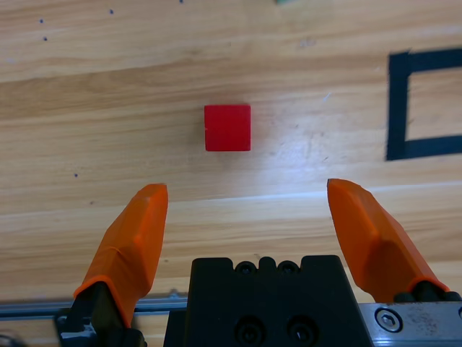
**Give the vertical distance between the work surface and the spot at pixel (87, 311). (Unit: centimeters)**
22.9 cm

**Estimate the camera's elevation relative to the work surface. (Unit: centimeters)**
29.0 cm

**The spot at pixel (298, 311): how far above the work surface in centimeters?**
23.3 cm

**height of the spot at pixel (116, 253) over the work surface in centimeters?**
20.8 cm

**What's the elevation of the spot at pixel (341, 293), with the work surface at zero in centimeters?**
22.8 cm

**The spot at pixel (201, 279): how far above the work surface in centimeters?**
22.5 cm

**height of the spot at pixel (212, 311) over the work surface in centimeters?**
23.3 cm

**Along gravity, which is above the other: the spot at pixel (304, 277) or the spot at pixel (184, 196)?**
the spot at pixel (304, 277)

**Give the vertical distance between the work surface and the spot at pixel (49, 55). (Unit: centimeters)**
0.0 cm

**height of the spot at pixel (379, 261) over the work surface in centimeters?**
20.0 cm

